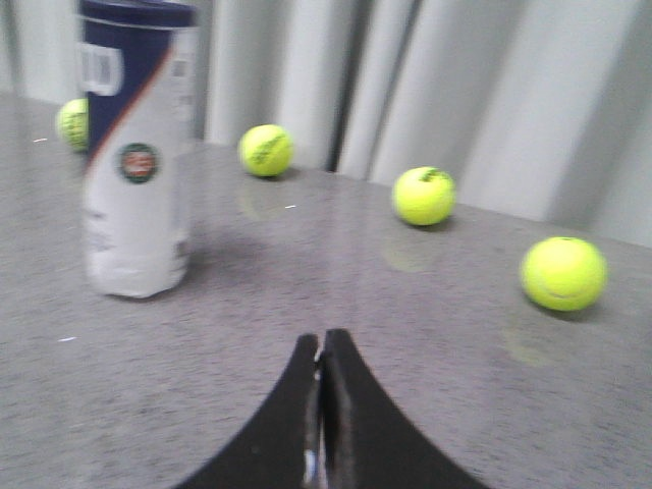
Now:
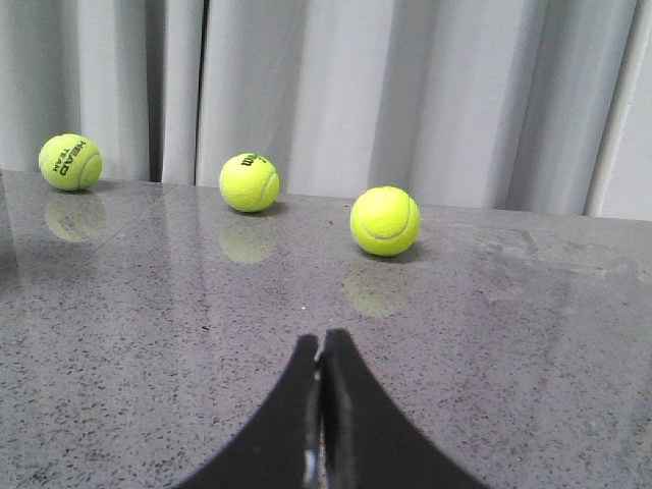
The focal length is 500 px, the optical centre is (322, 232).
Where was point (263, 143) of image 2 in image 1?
[445, 148]
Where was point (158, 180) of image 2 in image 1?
[337, 171]
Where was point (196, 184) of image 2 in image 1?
[372, 180]
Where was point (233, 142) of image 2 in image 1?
[416, 143]
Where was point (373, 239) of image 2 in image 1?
[545, 294]
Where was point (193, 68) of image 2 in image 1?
[388, 69]
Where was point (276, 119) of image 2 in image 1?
[462, 125]
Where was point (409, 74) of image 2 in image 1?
[626, 96]
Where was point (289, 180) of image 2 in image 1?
[463, 187]
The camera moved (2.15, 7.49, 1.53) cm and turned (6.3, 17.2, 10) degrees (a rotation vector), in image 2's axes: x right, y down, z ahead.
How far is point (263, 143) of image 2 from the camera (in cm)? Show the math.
In image 1: (445, 148)
Lens distortion: small
Without the rotation = (445, 148) rotated by (-6.3, -17.2, -10) degrees = (281, 199)
Shift in y = 199 - 143 = 56 px
Pixels from centre = 199 - 232 = -33 px
Depth = (focal length · move down - pixels from centre · move ahead) / shift = (500 · 7.49 - (-33) · 1.53) / 56 = (3745 - (-50.49)) / 56 = 3795.49 / 56 = 67.8 cm
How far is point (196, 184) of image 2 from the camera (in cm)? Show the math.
In image 1: (372, 180)
Lens distortion: small
Without the rotation = (372, 180) rotated by (-6.3, -17.2, -10) degrees = (216, 240)
Shift in y = 240 - 184 = 56 px
Pixels from centre = 240 - 232 = 8 px
Depth = (focal length · move down - pixels from centre · move ahead) / shift = (500 · 7.49 - 8 · 1.53) / 56 = (3745 - 12.24) / 56 = 3732.76 / 56 = 66.7 cm
